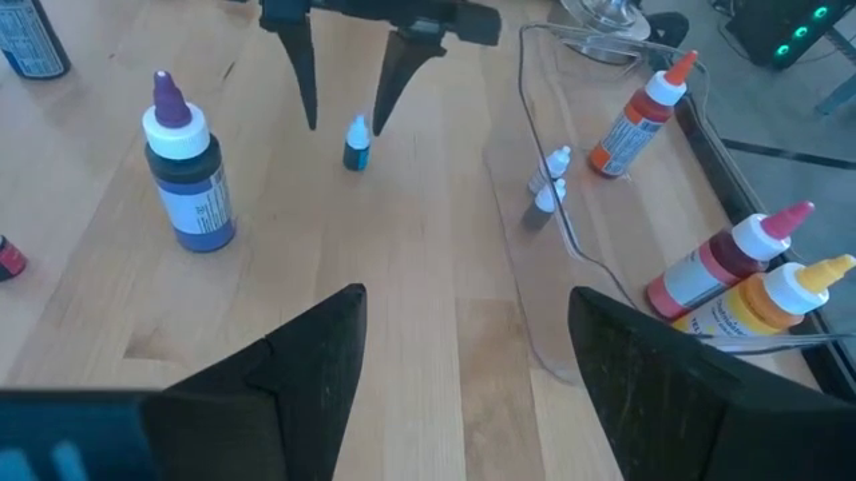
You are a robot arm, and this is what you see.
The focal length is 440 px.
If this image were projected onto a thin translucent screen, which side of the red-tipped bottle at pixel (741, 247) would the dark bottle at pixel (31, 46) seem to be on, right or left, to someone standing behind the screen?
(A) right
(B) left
A
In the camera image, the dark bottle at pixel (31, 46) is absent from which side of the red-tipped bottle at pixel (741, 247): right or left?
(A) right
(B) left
A
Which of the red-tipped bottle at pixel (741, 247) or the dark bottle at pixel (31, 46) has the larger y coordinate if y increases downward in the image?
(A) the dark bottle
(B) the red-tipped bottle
B
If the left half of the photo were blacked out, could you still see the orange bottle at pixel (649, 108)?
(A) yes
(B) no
A
